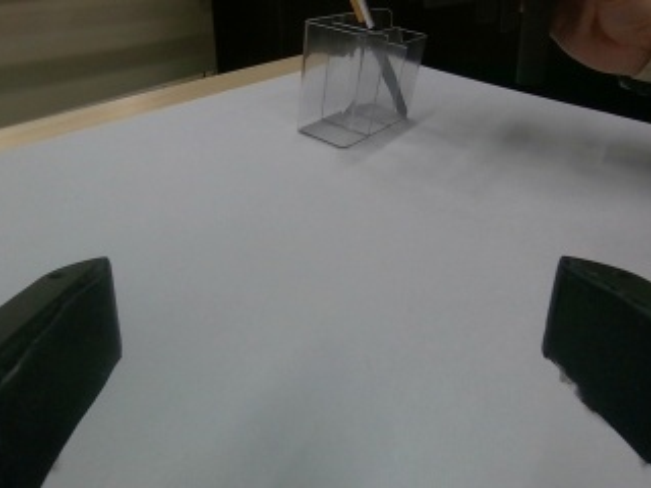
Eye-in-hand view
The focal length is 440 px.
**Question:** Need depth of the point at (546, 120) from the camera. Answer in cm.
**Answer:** Close to 53.4 cm.

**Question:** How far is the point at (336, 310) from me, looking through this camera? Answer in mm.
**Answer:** The camera is 246 mm from the point at (336, 310).

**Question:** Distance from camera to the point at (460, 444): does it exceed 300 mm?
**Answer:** No.

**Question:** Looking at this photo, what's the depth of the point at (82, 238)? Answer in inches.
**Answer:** Depth: 10.4 in.

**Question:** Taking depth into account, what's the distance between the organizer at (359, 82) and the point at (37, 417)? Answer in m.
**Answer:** About 0.366 m apart.

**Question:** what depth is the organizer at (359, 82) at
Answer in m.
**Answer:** Close to 0.380 m.

